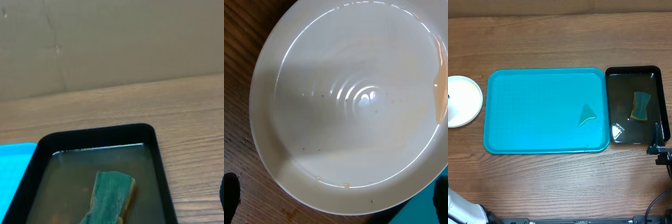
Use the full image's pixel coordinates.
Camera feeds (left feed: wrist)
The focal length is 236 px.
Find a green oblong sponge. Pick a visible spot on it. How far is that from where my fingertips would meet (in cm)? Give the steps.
Where the fingertips would meet: at (106, 179), depth ≈ 9.5 cm
Green oblong sponge: at (109, 191), depth ≈ 28.4 cm
Forward = object depth − fingertip depth = 28.4 − 9.5 = 18.9 cm
Right of the fingertips ≈ 0.3 cm
Down from the fingertips ≈ 8.5 cm
Straight-line distance = √(forward² + right² + down²) = √(18.9² + 0.3² + 8.5²) = 20.7 cm
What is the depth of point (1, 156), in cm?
42.6
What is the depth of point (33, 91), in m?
0.656
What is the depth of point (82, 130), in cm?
39.1
